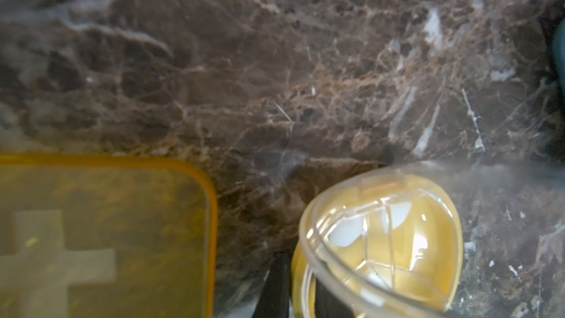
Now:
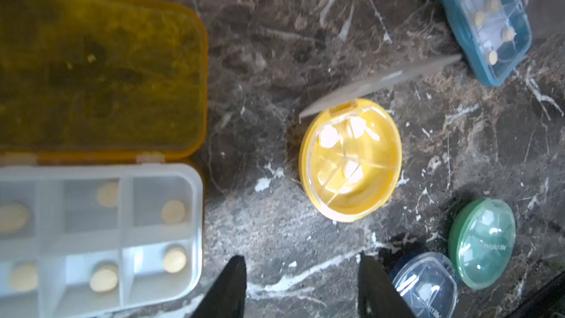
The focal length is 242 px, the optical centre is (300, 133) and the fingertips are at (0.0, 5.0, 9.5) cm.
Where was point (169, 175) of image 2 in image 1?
out of view
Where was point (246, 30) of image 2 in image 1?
[278, 162]
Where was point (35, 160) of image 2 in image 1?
out of view
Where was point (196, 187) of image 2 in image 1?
out of view
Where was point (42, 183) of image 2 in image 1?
out of view
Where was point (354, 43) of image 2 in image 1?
[434, 159]
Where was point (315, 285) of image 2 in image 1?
out of view
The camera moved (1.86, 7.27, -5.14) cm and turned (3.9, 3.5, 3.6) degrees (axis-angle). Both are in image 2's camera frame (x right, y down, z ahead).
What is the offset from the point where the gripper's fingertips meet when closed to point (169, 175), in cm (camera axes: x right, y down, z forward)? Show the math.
Same point in image 1: out of view, so can't triangulate
Depth: about 11.9 cm
Right of the camera: about -6.4 cm
Down from the camera: about 1.9 cm
From the fingertips = (right, down, depth) - fingertips = (-6.4, 1.9, 11.9) - (0.0, 5.0, 9.5) = (-6.4, -3.1, 2.4) cm
Is that point where the fingertips would close? no
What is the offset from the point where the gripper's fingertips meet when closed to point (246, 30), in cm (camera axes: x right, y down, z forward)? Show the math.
Same point in image 1: (278, 162)
Lens distortion: small
With the camera's turn undone = (278, 162) rotated by (-3.9, -3.5, -3.6) degrees = (265, 181)
Shift in y = 181 - 30 = 151 px
Pixels from centre = 181 - 133 = 48 px
Depth = (focal length * move down - pixels from centre * move ahead) / shift = (242 * 7.27 - 48 * (-5.14)) / 151 = (1759.34 - (-246.72)) / 151 = 2006.06 / 151 = 13.3 cm
Right of the camera: about -3.0 cm
Down from the camera: about -5.3 cm
From the fingertips = (right, down, depth) - fingertips = (-3.0, -5.3, 13.3) - (0.0, 5.0, 9.5) = (-3.0, -10.3, 3.8) cm
Is that point where the fingertips would close? no
